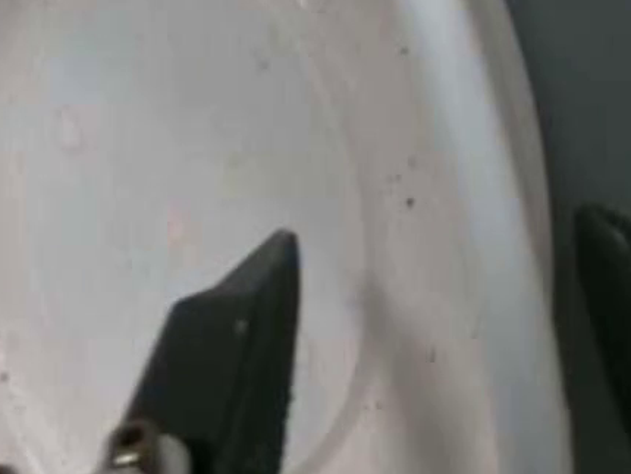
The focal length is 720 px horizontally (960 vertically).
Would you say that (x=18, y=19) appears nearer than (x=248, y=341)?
No

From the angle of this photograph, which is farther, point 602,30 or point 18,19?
point 18,19

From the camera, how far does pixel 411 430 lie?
0.181m

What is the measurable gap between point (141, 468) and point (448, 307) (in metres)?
0.093

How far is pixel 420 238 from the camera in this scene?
16.9cm

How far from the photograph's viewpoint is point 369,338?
0.184 meters

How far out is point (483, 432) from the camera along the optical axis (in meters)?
0.169

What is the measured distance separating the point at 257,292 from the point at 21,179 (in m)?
0.116

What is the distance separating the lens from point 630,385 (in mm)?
120

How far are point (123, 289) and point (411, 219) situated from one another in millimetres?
82

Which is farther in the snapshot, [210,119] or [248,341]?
[210,119]

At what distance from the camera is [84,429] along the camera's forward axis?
8.27 inches

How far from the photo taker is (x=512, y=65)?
0.150 m

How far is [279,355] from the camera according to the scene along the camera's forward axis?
12.5 centimetres

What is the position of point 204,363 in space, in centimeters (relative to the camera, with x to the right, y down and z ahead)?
(-1.6, 1.4, 11.1)

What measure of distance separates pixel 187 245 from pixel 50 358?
0.174 ft

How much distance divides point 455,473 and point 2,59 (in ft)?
0.485

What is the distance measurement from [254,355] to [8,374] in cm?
13.3

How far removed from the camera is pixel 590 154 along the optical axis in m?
0.149

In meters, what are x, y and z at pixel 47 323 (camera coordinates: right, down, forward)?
(-0.076, 0.019, 0.214)

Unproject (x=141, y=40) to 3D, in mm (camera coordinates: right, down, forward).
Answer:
(-44, -38, 190)
